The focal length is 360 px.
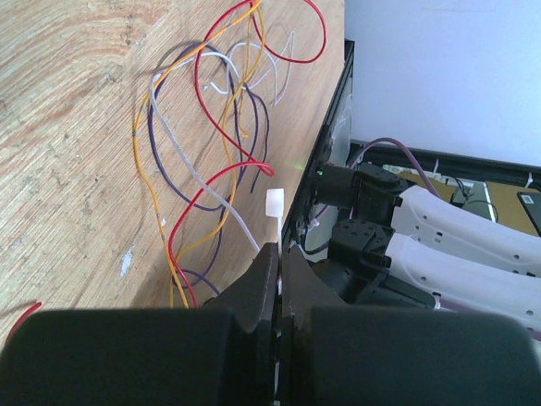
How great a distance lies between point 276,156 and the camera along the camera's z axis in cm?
41.0

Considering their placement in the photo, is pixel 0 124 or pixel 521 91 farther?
pixel 521 91

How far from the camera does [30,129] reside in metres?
0.135

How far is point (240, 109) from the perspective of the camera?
0.298 m

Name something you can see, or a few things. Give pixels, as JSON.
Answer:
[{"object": "thin white zip tie", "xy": [275, 204]}]

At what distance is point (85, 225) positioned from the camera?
0.550 ft

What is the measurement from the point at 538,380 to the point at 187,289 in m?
0.259

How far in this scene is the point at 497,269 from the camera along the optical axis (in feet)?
1.132

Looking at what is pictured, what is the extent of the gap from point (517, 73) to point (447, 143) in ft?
0.630

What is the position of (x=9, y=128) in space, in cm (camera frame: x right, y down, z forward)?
(-9.1, -2.6, 12.8)

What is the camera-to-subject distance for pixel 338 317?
0.109 ft

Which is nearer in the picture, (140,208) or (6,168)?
(6,168)

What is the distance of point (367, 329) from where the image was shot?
0.032m

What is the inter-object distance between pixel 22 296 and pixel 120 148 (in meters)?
0.078

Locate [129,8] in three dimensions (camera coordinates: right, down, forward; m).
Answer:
(-0.065, -0.089, 0.168)

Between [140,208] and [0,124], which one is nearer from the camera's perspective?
[0,124]

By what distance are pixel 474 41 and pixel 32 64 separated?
0.699 metres

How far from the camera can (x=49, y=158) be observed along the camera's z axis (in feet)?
0.475
